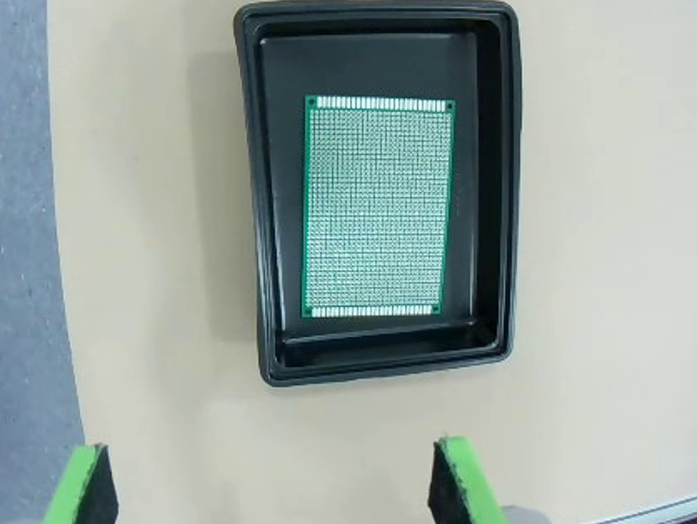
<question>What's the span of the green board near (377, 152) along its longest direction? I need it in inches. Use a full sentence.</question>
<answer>At full length, the green board near (377, 152) measures close to 4.7 in.</answer>
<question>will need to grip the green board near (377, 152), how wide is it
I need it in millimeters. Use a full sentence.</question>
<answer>The green board near (377, 152) measures 79 mm across.</answer>
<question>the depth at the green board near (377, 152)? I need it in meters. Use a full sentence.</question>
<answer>The green board near (377, 152) appears at a camera distance of 0.306 m.</answer>
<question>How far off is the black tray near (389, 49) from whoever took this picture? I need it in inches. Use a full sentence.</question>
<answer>The black tray near (389, 49) sits 11.4 in from the camera.</answer>
